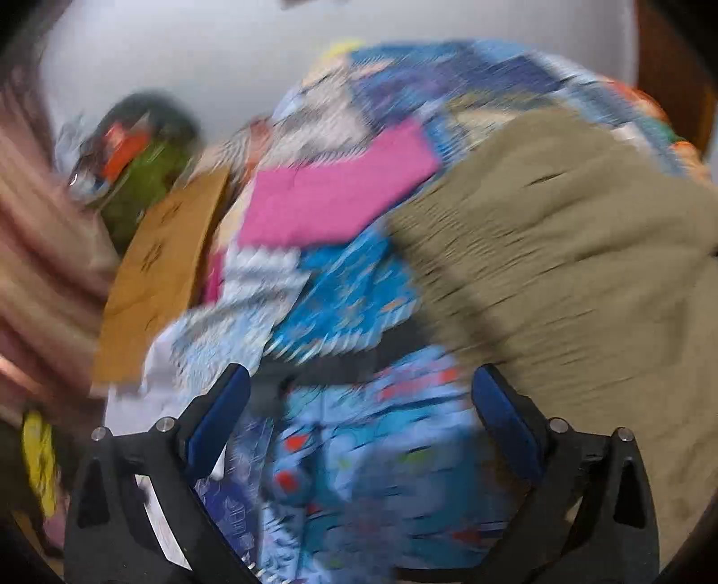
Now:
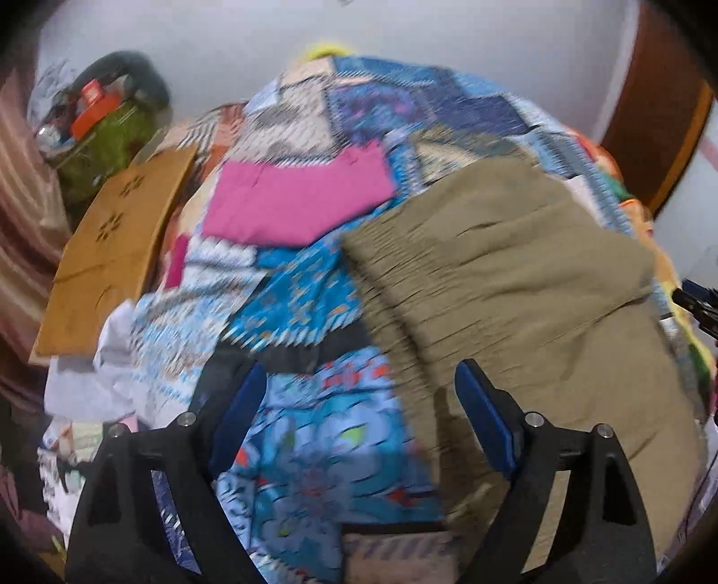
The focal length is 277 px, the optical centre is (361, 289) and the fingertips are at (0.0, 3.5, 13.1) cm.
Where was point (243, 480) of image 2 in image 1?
[292, 508]
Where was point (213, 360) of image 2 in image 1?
[258, 376]
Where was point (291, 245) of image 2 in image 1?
[335, 241]
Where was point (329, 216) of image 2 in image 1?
[371, 204]
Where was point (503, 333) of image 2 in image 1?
[594, 308]
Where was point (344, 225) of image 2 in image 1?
[388, 210]
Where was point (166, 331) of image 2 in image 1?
[206, 350]
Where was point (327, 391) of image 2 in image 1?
[384, 404]
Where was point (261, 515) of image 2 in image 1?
[311, 545]
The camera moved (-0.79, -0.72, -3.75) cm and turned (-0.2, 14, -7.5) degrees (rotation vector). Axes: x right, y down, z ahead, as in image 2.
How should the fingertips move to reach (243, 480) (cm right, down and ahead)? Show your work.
Match in image 1: (292, 508)
Lens distortion: too large to triangulate
Depth by eye ~ 16.1 cm
Right of the camera ~ -9.1 cm
Down from the camera ~ 14.8 cm
From the fingertips = (right, down, depth) - fingertips = (-9.1, 14.8, 16.1) - (0.0, 3.5, 13.1) = (-9.1, 11.3, 3.0) cm
If I closed now, would that point be between the fingertips? no
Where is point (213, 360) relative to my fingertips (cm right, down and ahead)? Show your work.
Match in image 1: (258, 376)
Lens distortion: too large to triangulate
Depth by eye ~ 21.3 cm
Right of the camera ~ -13.0 cm
Down from the camera ~ 6.3 cm
From the fingertips = (right, down, depth) - fingertips = (-13.0, 6.3, 21.3) - (0.0, 3.5, 13.1) = (-13.0, 2.8, 8.2) cm
If I closed now, would that point be between the fingertips? no
